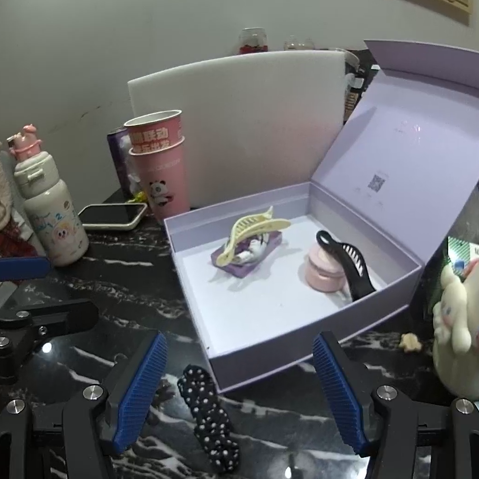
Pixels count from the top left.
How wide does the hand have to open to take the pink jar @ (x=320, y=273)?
Approximately 6 cm.
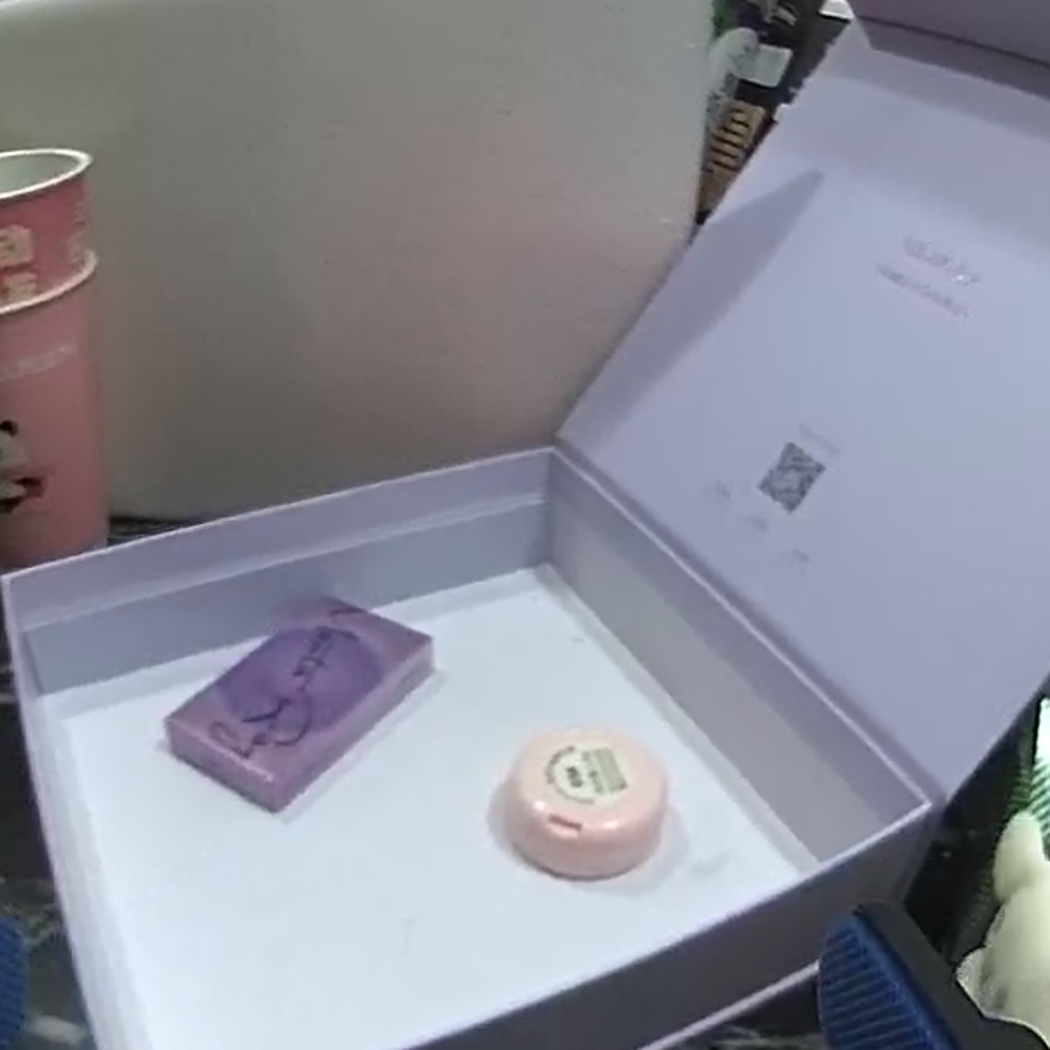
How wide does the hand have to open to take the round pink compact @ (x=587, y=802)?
Approximately 5 cm.
